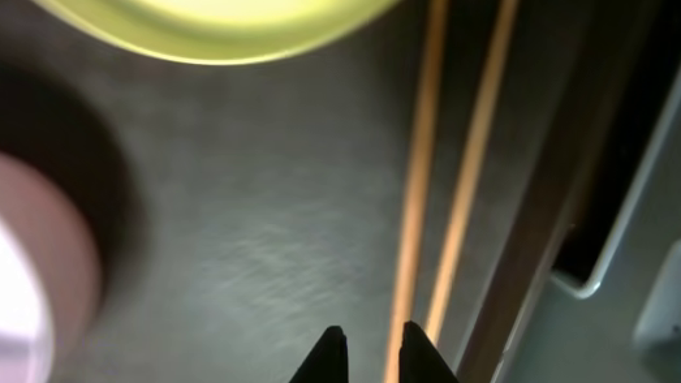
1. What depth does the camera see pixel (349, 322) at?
It's 18.5 cm away.
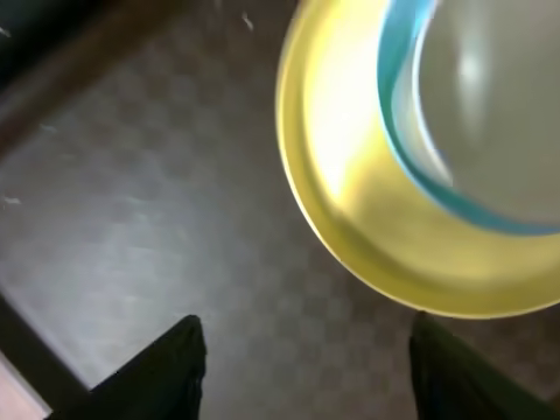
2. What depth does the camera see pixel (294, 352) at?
It's 19.6 cm away.
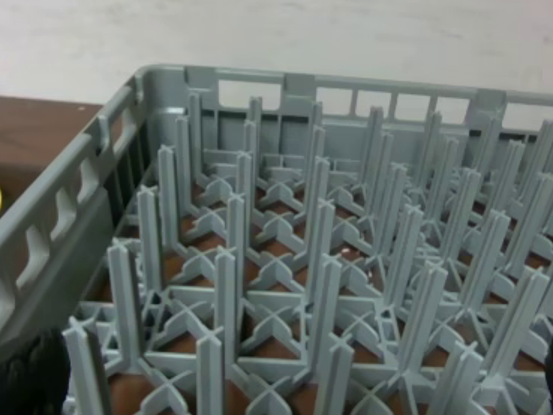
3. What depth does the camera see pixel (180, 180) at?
It's 41.0 cm away.
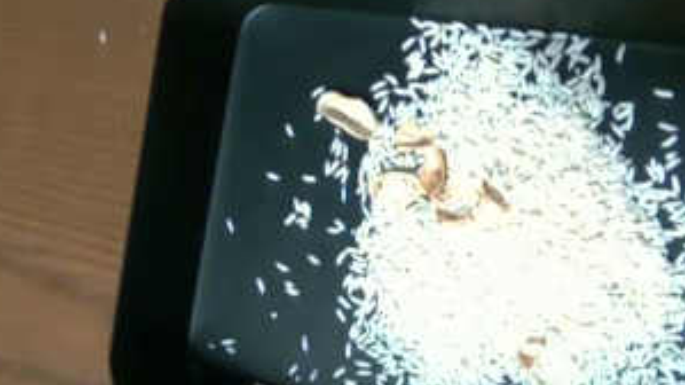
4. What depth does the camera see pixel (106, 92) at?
It's 35.4 cm away.
